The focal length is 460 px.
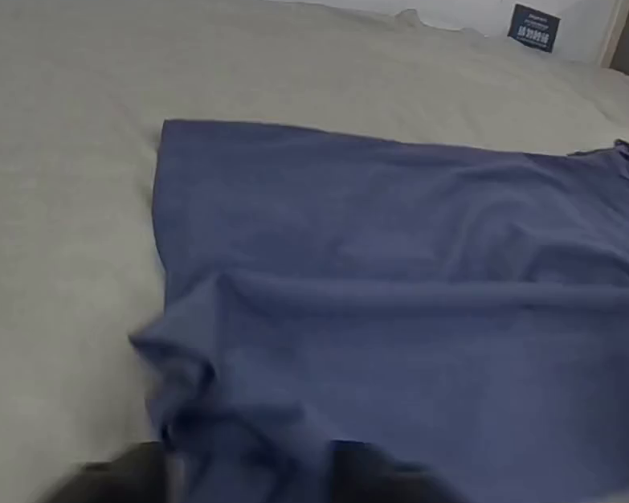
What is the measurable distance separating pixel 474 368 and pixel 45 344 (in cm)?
20.5

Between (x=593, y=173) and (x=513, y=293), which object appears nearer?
(x=513, y=293)

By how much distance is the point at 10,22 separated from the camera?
1.770 ft

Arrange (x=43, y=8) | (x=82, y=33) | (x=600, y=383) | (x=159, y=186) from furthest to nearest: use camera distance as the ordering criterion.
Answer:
(x=43, y=8) → (x=82, y=33) → (x=159, y=186) → (x=600, y=383)

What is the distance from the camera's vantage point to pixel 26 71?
0.401 meters

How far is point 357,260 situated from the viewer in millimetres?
281

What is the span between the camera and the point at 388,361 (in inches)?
7.72

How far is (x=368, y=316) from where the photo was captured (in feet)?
0.686

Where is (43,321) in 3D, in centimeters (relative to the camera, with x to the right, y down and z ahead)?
(-13.4, 3.6, 20.0)

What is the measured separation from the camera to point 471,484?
0.526 feet

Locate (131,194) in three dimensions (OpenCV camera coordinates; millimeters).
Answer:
(-121, -39, 286)

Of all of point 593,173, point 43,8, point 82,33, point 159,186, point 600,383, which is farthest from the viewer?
point 43,8

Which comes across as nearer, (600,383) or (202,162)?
(600,383)

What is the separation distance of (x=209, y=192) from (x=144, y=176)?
5.0 centimetres

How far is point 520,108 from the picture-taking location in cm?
60.1

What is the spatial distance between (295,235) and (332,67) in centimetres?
34.3

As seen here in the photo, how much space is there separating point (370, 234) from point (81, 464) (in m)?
0.220

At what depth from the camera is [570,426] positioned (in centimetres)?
19.3

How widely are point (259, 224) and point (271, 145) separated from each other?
95 mm

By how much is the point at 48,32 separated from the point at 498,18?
1.127 meters

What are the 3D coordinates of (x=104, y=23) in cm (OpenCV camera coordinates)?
(-29.7, -33.8, 56.7)

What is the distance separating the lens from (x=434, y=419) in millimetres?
181

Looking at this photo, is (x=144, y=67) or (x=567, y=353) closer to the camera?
(x=567, y=353)
